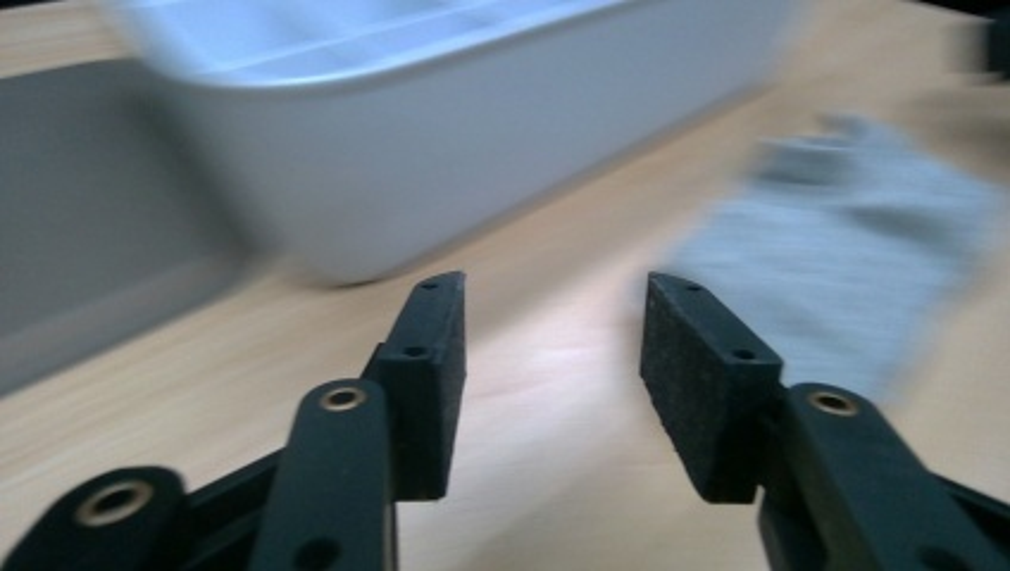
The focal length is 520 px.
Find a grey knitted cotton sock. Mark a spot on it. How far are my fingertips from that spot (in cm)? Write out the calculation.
Where the fingertips would meet: pixel (549, 320), depth: about 11.4 cm
Grey knitted cotton sock: pixel (851, 236), depth: about 20.8 cm
Ahead = object depth - fingertip depth = 20.8 - 11.4 = 9.4 cm
Right of the fingertips: about 13.1 cm
Down from the fingertips: about -2.7 cm
Total distance = sqrt(ahead^2 + right^2 + down^2) = sqrt(9.4^2 + 13.1^2 + (-2.7)^2) = 16.3 cm
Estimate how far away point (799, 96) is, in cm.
29.8
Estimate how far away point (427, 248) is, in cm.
18.7
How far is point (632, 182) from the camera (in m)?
0.233
